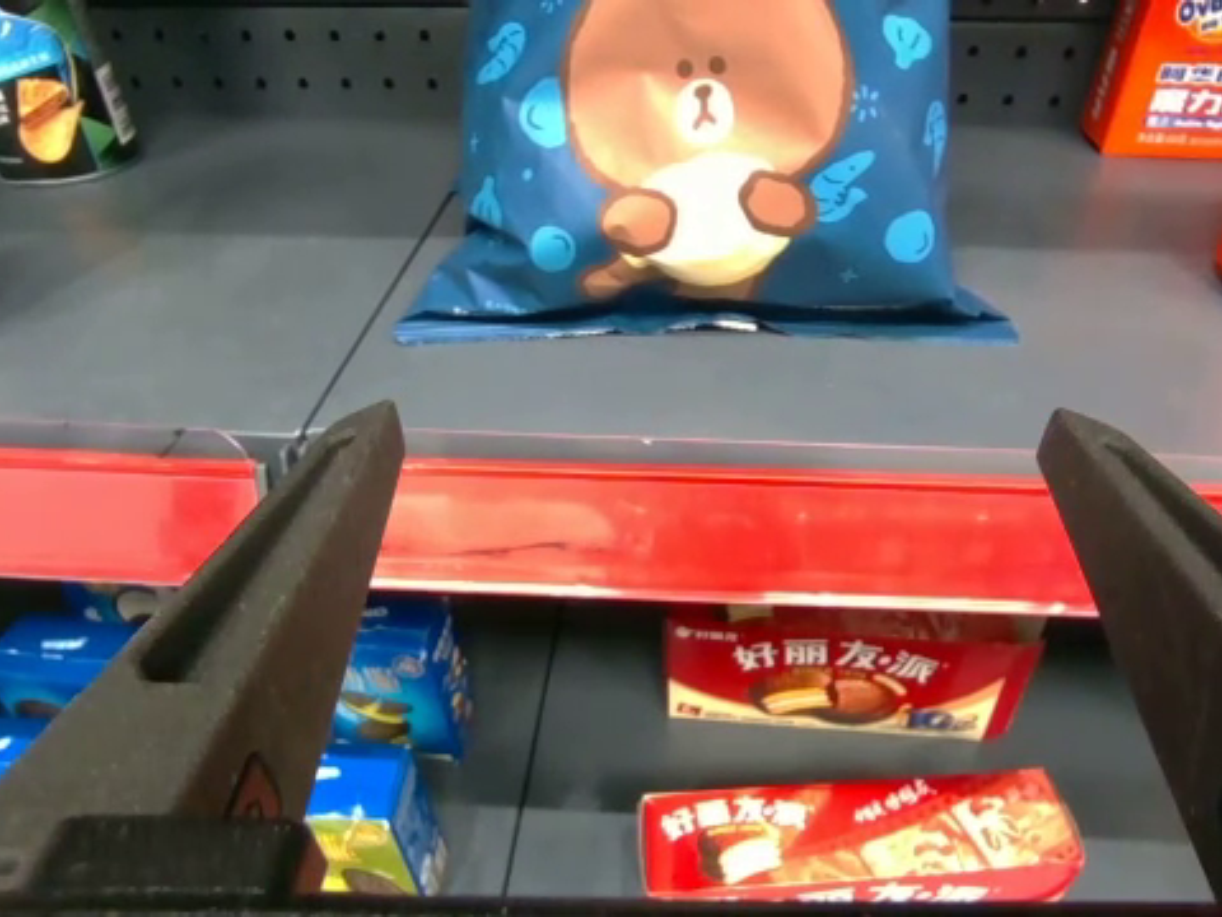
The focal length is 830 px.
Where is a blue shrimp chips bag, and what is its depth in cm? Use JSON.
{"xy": [709, 136], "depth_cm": 25.6}
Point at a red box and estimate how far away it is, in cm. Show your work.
Location: (930, 839)
Opposite edges: (642, 835), (1078, 835)
Size in pixels = 1078 - 642 = 436 px
Actual size ≈ 25.0 cm
Depth = focal length × actual size / size in pixels = 830 × 25.0 / 436 = 47.6 cm
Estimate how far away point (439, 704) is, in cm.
56.5
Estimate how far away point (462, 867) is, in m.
0.55
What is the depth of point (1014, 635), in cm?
57.5
